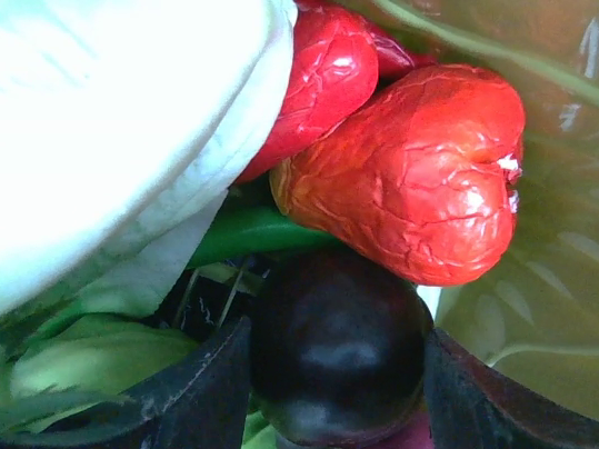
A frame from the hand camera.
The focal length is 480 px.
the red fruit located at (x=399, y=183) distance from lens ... 4.4 inches
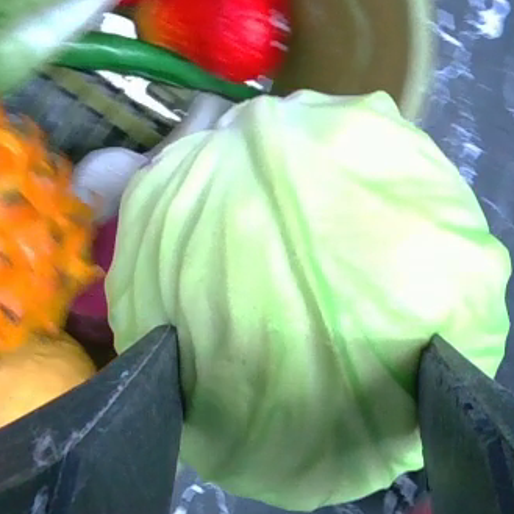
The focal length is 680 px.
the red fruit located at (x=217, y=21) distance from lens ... 12.6 inches
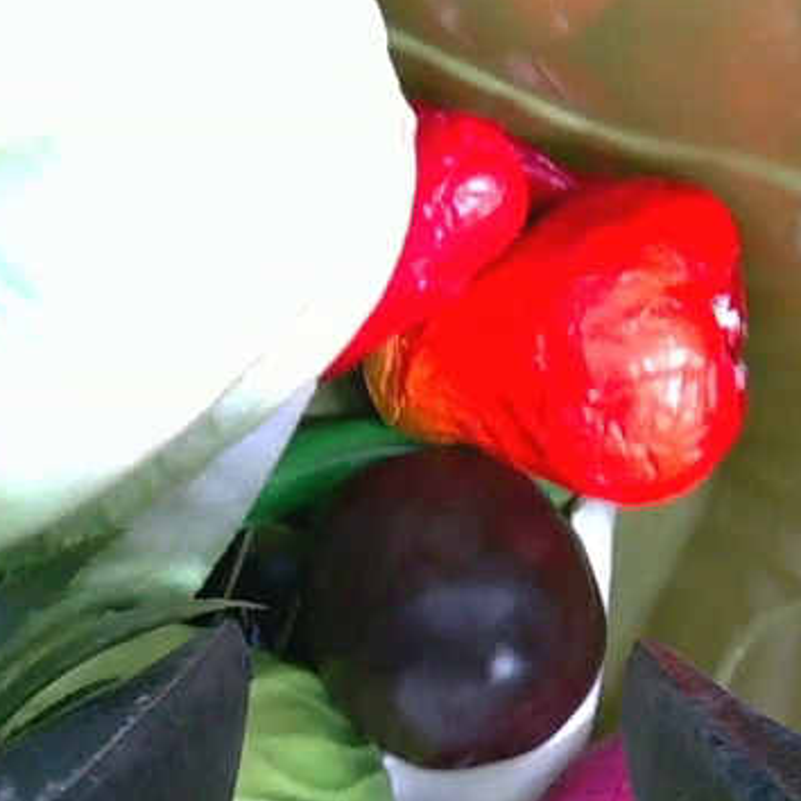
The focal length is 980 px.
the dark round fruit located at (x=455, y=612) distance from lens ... 6.9 inches
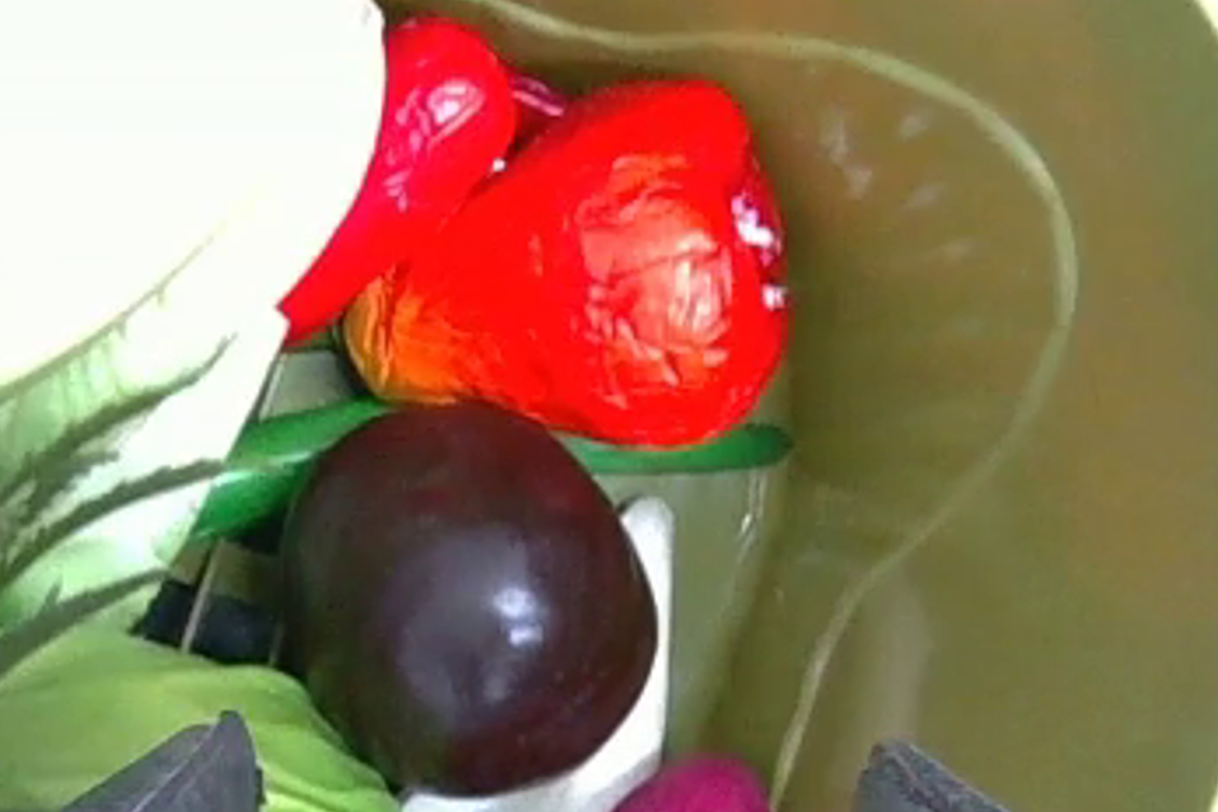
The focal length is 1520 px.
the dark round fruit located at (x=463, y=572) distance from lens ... 9.1 inches
